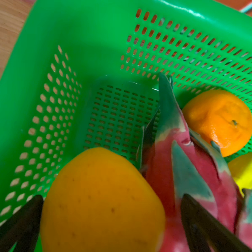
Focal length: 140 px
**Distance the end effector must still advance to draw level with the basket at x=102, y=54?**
102mm

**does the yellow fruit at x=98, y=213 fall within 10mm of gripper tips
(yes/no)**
no

